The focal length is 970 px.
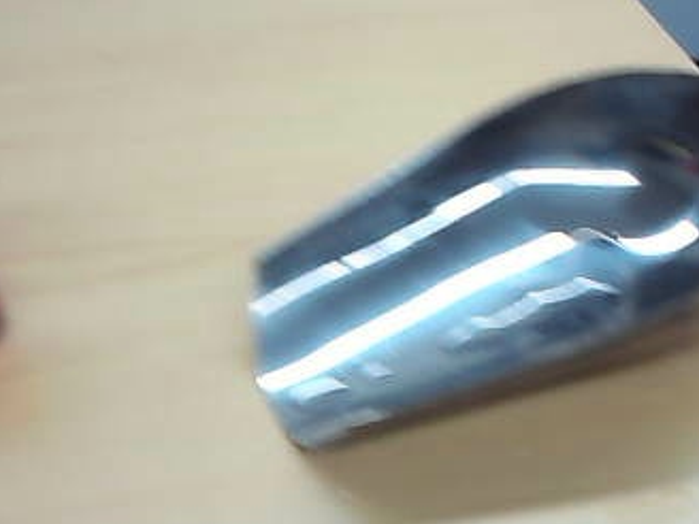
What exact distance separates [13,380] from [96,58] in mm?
246

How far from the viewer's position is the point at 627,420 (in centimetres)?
27.1

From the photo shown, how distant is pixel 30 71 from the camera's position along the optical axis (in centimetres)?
51.6

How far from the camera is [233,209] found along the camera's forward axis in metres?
0.39

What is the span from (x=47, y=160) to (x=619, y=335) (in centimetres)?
27.4

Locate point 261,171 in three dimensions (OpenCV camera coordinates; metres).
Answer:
(-0.036, -0.037, 0.411)

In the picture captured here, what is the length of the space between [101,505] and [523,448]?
0.12 meters

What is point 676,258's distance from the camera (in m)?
0.28

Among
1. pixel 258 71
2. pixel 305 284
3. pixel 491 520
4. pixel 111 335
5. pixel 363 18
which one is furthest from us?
pixel 363 18

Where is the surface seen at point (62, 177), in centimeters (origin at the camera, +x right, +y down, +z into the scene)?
(-11.7, -3.4, 42.6)

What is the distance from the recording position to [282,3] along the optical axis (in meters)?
0.56

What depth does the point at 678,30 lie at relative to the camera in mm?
1850

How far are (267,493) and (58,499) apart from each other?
0.188 feet

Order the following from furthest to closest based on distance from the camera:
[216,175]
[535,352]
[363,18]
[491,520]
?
[363,18] > [216,175] > [535,352] > [491,520]

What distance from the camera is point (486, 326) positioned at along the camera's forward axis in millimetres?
285

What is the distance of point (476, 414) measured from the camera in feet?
0.92

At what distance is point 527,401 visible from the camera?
0.926 feet

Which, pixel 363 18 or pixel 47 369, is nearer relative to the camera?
pixel 47 369

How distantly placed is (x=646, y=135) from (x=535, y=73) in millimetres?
154

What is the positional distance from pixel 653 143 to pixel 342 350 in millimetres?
122

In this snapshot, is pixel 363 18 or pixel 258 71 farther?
pixel 363 18

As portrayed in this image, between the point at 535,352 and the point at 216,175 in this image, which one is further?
the point at 216,175

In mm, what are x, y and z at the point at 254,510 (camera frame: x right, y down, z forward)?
(-25, 67, 264)
